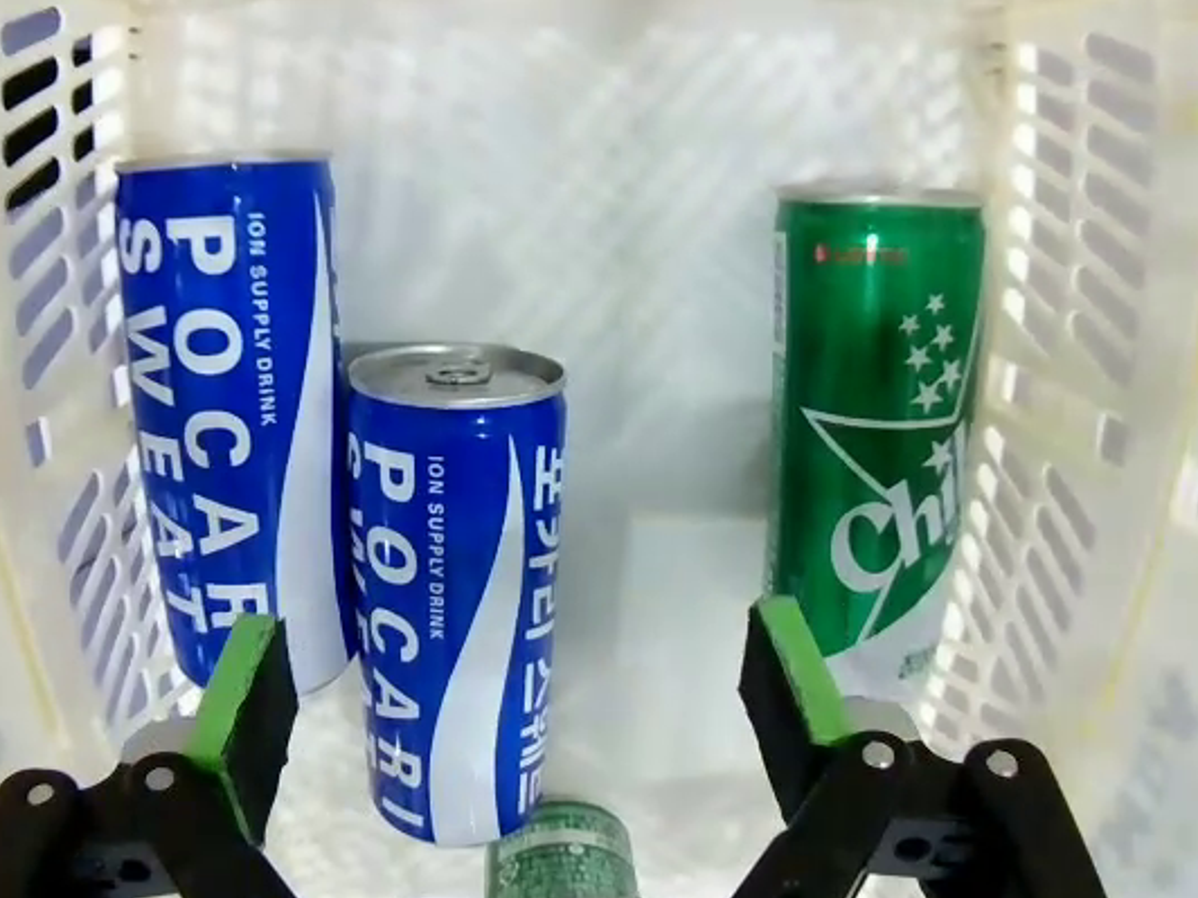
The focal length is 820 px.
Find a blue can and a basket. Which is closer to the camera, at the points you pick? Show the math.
Blue can: pixel (458, 426), depth ~ 16.5 cm
Basket: pixel (561, 59), depth ~ 19.2 cm
Comparison: 16.5 < 19.2
Closer: blue can
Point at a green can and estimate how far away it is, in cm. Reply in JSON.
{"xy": [877, 264], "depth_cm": 15.7}
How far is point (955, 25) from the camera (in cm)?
18.8
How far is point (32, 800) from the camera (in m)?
0.083
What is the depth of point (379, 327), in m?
0.212
